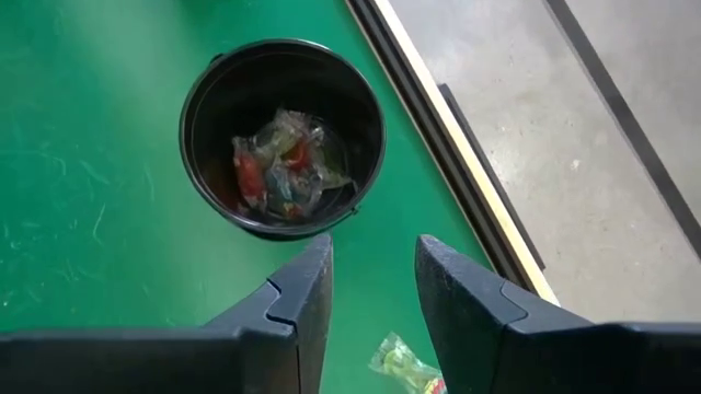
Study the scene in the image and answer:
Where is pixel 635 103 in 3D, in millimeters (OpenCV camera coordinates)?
(1115, -355, 1370)

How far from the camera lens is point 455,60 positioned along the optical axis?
132.3 centimetres

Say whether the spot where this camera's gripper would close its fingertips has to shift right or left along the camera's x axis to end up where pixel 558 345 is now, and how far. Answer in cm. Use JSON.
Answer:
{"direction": "right", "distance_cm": 1.7}

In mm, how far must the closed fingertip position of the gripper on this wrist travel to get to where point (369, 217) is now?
259

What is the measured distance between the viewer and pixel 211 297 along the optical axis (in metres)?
0.342

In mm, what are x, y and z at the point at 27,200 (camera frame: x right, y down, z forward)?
(-311, 6, 342)

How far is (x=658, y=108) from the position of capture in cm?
137.6

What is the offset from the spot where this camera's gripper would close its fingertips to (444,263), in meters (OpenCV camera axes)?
(0.012, -0.002, -0.025)

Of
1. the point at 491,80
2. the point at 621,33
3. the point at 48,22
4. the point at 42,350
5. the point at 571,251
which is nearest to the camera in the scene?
the point at 42,350

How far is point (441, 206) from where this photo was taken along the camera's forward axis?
14.82 inches

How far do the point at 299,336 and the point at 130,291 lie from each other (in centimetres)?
34.6

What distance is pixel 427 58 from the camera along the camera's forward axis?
4.302 ft

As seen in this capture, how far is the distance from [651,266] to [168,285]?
5.110ft

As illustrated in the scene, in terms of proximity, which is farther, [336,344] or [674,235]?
[674,235]

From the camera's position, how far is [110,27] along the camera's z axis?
37.8cm

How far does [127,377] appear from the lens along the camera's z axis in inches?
1.39

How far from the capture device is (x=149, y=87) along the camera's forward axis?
14.64 inches

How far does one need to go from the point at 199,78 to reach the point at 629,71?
5.616 ft

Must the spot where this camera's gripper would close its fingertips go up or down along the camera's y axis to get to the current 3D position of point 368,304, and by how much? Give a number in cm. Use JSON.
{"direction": "down", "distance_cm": 9.0}

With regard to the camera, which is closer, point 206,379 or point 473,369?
point 206,379

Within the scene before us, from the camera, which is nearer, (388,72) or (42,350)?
(42,350)

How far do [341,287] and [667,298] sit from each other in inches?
57.50

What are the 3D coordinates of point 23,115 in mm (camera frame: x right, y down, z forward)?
(-327, -80, 355)

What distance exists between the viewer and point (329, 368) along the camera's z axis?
0.340 m

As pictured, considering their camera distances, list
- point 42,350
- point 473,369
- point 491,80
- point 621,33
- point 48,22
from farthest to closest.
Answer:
point 621,33
point 491,80
point 48,22
point 473,369
point 42,350

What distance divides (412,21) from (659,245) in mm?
1219

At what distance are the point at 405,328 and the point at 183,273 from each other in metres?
0.224
